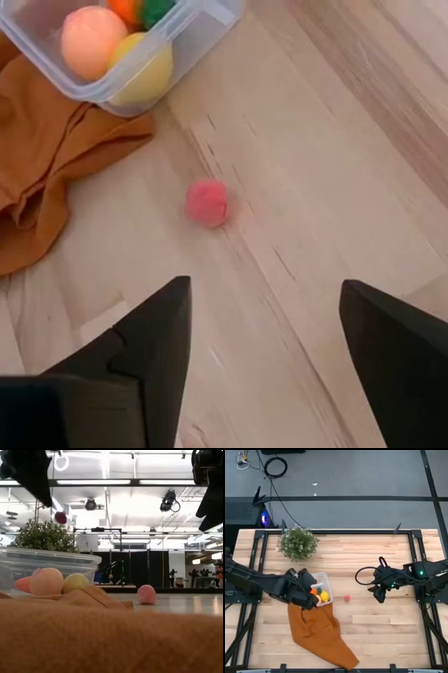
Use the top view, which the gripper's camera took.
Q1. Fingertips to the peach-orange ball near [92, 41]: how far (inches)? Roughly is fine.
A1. 10

